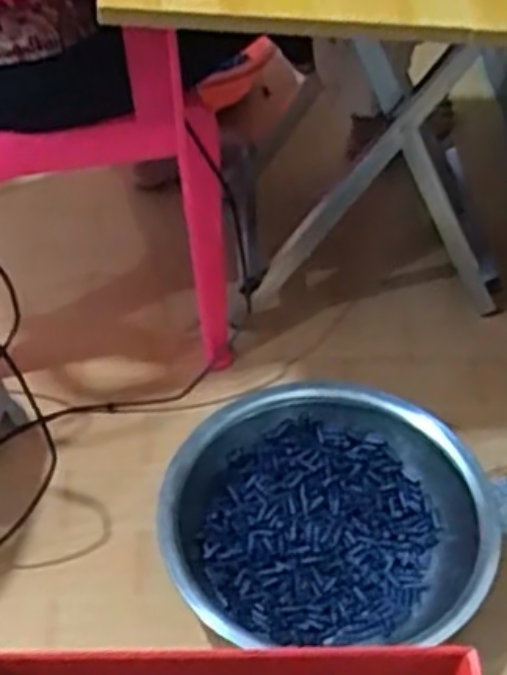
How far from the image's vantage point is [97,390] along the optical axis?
1.162 meters

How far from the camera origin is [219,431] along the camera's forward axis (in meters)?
1.011

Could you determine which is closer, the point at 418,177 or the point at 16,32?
the point at 16,32

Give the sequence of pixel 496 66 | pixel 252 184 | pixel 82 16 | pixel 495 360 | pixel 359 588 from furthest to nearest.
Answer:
pixel 496 66
pixel 252 184
pixel 495 360
pixel 359 588
pixel 82 16

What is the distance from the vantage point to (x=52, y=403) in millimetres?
1145

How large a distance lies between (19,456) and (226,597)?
11.99 inches

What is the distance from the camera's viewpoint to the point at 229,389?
3.808 feet

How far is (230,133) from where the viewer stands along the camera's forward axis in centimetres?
154.3

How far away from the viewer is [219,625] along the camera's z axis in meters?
0.863

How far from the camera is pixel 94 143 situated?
3.204 feet

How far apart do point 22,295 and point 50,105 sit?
410 millimetres

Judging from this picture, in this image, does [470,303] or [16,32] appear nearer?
[16,32]

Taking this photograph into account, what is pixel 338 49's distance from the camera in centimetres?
118.8

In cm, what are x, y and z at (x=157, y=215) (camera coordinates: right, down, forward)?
(-14.3, -18.1, 142.3)

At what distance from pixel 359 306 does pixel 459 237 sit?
0.599 feet

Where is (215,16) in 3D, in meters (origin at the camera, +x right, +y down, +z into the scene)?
(-0.029, -0.248, 0.743)

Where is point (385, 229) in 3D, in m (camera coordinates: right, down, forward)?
(0.186, -0.150, 1.303)

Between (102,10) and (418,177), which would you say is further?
(418,177)

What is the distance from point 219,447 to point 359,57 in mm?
520

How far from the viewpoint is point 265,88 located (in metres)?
1.602

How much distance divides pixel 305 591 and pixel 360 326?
42.1 centimetres

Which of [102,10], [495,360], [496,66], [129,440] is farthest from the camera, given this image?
[496,66]

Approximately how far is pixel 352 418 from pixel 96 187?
57.1cm
